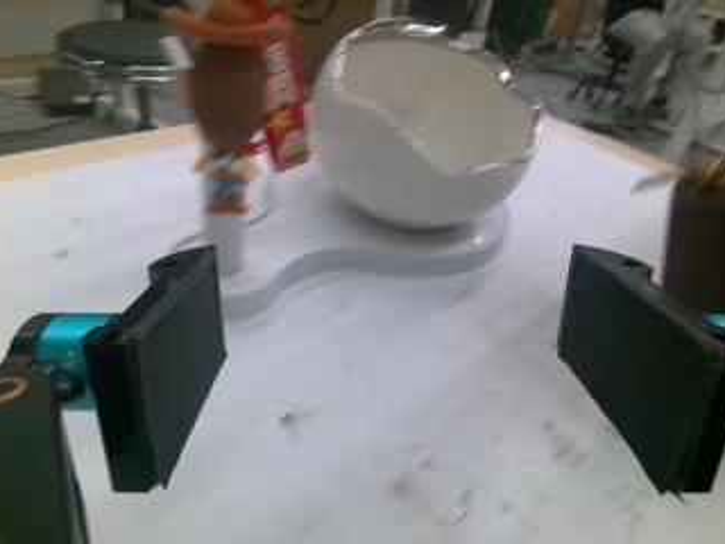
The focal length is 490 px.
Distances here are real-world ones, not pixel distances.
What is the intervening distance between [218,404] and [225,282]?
65 mm

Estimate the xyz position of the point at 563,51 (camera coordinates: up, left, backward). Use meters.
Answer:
(1.706, -1.545, -3.819)

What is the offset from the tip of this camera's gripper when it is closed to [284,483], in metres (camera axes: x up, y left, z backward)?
(-0.068, 0.035, -0.061)

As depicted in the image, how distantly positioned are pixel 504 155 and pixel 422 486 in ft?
0.682

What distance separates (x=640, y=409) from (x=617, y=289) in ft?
0.068

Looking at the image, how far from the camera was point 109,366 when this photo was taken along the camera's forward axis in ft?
0.220

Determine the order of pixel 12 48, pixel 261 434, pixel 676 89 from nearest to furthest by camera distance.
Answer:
pixel 261 434 < pixel 12 48 < pixel 676 89

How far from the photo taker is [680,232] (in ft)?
0.595

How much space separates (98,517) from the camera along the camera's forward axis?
155 millimetres

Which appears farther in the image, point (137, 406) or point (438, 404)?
point (438, 404)

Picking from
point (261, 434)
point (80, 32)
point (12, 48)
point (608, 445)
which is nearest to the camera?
point (261, 434)

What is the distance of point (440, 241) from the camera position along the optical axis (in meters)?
0.302

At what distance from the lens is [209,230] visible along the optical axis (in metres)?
0.232

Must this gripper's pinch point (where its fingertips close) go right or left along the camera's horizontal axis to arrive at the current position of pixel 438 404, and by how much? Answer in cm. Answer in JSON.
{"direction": "right", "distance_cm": 2.7}

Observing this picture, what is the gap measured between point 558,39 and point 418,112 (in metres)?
4.124

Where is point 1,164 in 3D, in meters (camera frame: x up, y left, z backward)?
(0.074, 0.248, -0.328)

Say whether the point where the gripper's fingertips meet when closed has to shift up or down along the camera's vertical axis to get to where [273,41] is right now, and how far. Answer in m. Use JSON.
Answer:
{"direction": "up", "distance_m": 0.086}

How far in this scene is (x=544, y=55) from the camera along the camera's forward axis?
381.9 centimetres

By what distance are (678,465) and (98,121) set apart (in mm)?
2154

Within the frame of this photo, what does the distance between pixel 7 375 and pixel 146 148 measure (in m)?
0.365

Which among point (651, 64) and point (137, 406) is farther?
point (651, 64)

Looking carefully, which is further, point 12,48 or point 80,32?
point 12,48

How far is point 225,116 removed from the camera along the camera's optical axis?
6.46 inches

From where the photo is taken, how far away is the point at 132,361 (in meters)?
0.067

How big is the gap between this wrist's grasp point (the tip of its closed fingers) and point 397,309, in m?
0.152

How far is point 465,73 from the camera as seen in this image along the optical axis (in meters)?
0.321

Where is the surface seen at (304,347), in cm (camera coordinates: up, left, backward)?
(-3.6, 2.7, -23.1)
